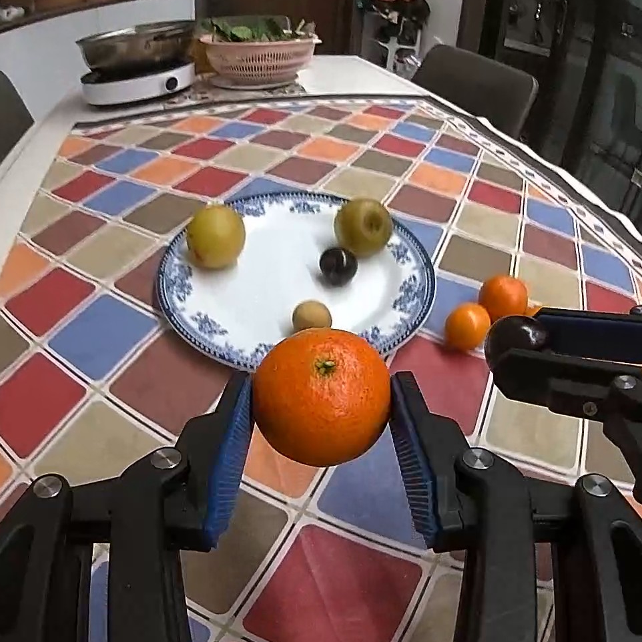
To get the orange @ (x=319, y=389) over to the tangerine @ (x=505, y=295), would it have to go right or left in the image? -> right
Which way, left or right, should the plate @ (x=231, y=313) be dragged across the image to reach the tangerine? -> right
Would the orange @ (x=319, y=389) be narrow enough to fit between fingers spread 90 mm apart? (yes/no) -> yes
